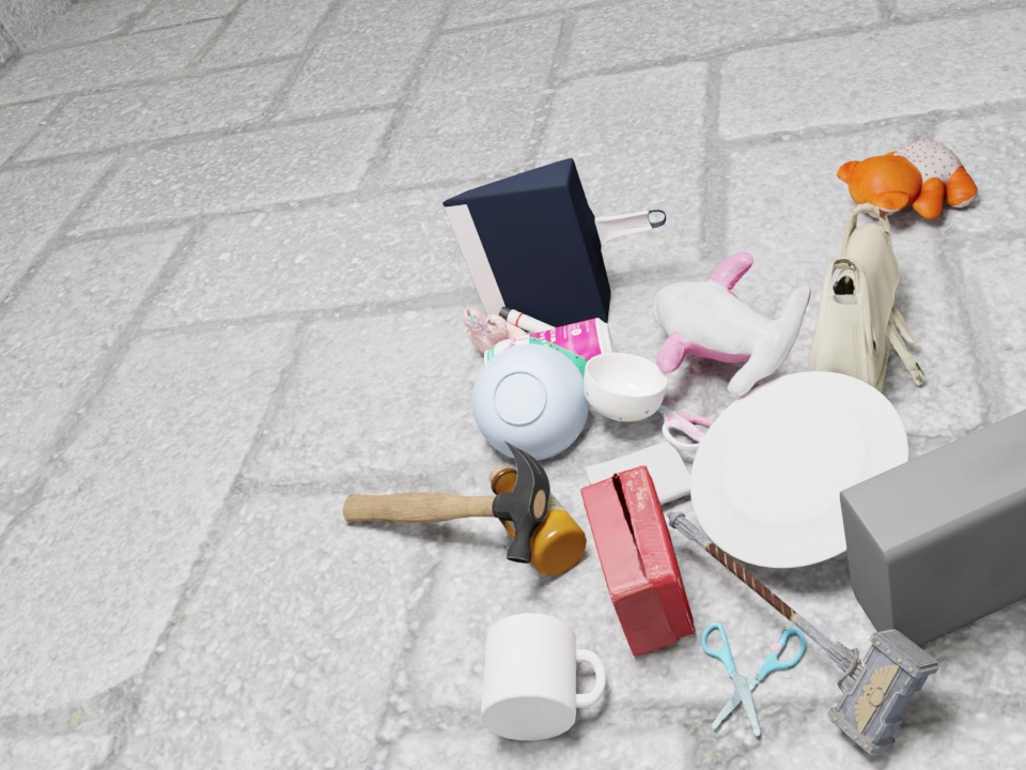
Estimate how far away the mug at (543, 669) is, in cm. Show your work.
Opposite edges: (540, 613), (540, 740)
True size ≈ 12.7 cm
Size in the image = 740 - 613 = 127 px
Focal length ≈ 980 px
Distance from the camera = focal length · true size / size in the image = 980 · 12.7 / 127 = 98.0 cm
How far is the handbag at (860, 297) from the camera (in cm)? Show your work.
Opposite edges: (873, 205), (915, 383)
True size ≈ 22.4 cm
Size in the image = √((915 - 873)² + (383 - 205)²) = 183 px
Distance from the camera = focal length · true size / size in the image = 980 · 22.4 / 183 = 120.0 cm
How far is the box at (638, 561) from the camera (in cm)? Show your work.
Opposite edges: (612, 474), (662, 649)
True size ≈ 19.0 cm
Size in the image = √((662 - 612)² + (649 - 474)²) = 182 px
Distance from the camera = focal length · true size / size in the image = 980 · 19.0 / 182 = 102.3 cm
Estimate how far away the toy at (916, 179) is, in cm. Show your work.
Opposite edges: (854, 202), (964, 167)
True size ≈ 16.7 cm
Size in the image = √((964 - 854)² + (202 - 167)²) = 115 px
Distance from the camera = focal length · true size / size in the image = 980 · 16.7 / 115 = 142.3 cm
